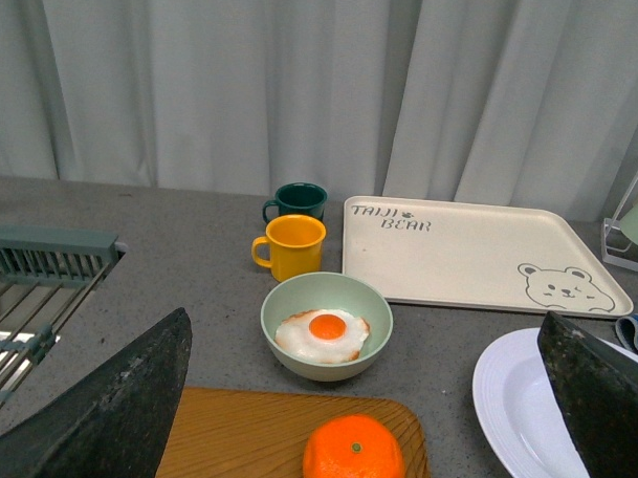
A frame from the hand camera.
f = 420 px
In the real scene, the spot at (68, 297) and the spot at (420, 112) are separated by 58.7 centimetres, point to point.
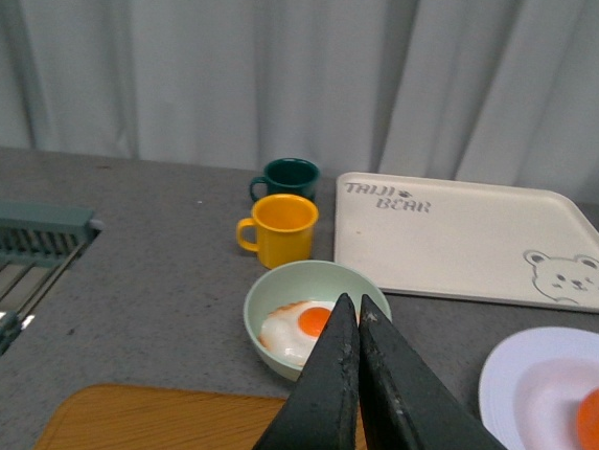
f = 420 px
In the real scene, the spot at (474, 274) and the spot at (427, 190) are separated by 20.6 centimetres, point to point.
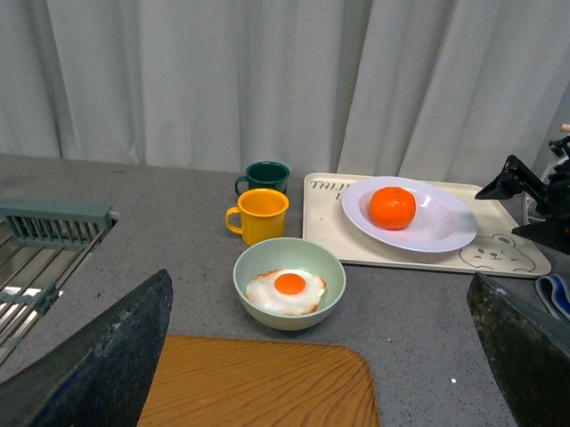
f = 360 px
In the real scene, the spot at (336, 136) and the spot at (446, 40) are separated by 24.6 centimetres, point to point.
